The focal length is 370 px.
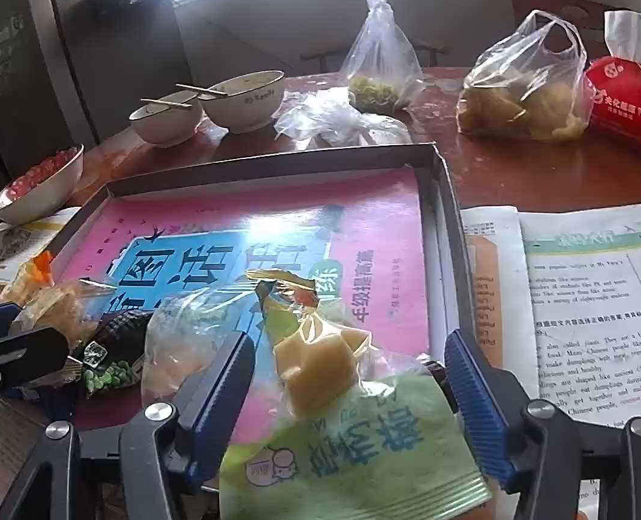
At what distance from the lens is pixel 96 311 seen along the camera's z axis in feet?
0.547

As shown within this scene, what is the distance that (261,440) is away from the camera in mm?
109

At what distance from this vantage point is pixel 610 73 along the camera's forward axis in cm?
25.8

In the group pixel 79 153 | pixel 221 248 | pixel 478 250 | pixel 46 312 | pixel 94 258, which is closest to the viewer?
pixel 46 312

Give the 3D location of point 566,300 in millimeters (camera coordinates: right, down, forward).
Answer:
(134, 24, 171)

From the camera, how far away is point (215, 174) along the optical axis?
11.56 inches

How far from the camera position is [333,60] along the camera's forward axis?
113.7 cm

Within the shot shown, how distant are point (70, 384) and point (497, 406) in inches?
7.58

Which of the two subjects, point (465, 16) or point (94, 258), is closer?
point (94, 258)

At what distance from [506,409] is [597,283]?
156 mm

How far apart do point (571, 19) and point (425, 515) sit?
1197 millimetres

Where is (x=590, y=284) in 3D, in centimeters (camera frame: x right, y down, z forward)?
(15.5, 1.6, 17.4)

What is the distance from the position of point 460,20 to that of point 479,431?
1.265 metres

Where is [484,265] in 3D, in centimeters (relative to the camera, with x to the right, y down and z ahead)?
(9.4, 0.4, 20.0)

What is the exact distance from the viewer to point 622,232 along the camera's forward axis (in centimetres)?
19.1

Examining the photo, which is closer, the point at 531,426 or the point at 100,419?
the point at 531,426

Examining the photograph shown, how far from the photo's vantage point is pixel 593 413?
0.401ft

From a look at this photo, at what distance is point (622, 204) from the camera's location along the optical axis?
0.214 metres

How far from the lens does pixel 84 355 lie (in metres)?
0.150

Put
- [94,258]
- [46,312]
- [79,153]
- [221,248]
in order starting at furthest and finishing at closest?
[79,153], [94,258], [221,248], [46,312]

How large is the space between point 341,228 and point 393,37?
288 millimetres

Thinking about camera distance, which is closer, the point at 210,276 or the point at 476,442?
the point at 476,442

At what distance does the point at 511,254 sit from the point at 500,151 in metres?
0.154
